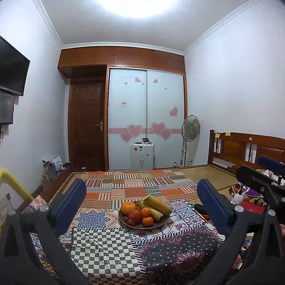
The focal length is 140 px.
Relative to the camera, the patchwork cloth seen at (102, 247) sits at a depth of 29.2 centimetres.
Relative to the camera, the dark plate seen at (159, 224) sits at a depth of 40.0 centimetres.
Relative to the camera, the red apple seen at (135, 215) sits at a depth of 41.5 centimetres.
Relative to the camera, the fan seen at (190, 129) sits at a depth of 202.0 centimetres.
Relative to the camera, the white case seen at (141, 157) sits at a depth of 207.3 centimetres.
